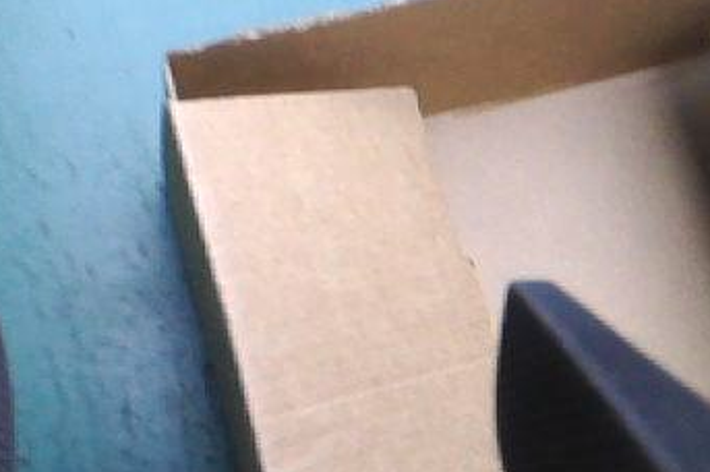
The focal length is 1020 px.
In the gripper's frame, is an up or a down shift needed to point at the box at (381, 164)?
down
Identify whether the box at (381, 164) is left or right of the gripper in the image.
right
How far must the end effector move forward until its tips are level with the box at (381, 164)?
20.0 cm
